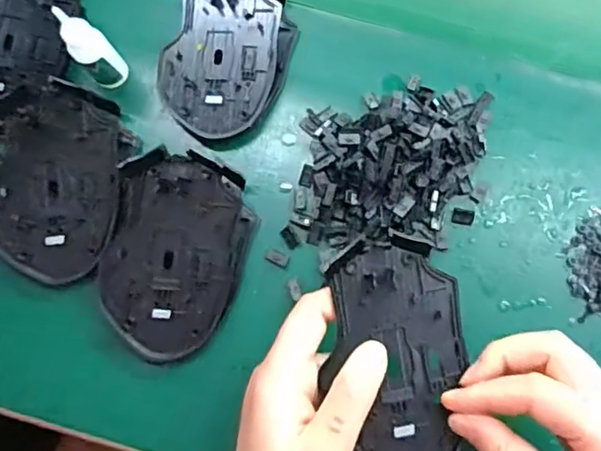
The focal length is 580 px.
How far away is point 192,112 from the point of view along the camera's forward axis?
38.1cm

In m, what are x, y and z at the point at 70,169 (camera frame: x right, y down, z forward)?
(-0.136, -0.037, 0.371)

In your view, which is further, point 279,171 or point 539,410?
point 279,171

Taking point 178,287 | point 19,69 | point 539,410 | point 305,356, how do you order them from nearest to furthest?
point 539,410, point 305,356, point 178,287, point 19,69

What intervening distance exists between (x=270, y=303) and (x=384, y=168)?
4.19 inches

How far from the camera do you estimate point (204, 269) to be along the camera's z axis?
35.2 cm

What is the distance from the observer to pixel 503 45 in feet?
1.269

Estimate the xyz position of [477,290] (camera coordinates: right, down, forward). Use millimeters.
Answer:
(111, 38, 352)

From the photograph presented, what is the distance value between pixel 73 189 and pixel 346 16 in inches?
8.46

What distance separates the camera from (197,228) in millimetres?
350

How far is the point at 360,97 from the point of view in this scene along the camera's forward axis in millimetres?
383

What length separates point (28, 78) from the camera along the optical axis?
0.400 metres

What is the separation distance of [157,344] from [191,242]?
60 millimetres

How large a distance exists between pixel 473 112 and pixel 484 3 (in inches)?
3.92

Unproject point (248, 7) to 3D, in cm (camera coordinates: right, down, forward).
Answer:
(-3.4, -14.9, 38.0)

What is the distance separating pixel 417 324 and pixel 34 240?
0.232 metres

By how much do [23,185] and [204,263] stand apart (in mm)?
122

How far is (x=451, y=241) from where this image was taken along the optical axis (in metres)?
0.357

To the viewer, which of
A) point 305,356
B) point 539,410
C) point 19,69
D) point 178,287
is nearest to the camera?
point 539,410

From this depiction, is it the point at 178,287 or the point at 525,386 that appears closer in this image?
the point at 525,386

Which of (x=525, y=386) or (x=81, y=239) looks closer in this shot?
(x=525, y=386)

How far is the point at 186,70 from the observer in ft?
1.254

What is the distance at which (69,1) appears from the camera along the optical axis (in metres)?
0.398
